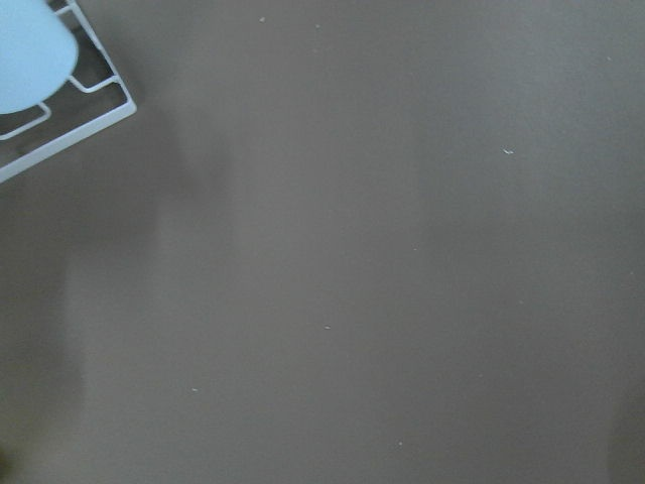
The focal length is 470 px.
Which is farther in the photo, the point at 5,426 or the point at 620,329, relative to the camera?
the point at 620,329

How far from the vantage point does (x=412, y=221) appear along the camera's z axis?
1.187 feet

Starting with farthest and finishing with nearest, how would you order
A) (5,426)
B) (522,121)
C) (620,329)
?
(522,121)
(620,329)
(5,426)

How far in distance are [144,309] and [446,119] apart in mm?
276

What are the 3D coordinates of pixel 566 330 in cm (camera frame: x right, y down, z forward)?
(18.2, 6.4, 35.0)

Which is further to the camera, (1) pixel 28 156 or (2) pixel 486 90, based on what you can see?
(2) pixel 486 90

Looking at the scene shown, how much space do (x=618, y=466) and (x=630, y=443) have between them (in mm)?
19

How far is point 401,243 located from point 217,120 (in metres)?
0.174

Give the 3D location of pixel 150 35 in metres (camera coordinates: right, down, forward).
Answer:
(-0.142, -0.172, 0.385)

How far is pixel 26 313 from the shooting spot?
1.101 feet

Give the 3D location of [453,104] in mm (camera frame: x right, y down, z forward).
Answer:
(106, -115, 383)

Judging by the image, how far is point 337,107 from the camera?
0.378m

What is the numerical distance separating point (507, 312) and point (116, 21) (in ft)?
1.277

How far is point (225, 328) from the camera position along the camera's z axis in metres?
0.339

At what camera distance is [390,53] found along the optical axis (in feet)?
1.281

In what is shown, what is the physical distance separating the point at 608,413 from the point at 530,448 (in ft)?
0.210

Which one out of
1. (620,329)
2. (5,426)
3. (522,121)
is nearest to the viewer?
(5,426)

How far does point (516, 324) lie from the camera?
34.9cm

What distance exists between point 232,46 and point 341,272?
8.14 inches

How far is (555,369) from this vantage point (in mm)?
343

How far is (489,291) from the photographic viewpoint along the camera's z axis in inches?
13.90

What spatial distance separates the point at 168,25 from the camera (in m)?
0.387
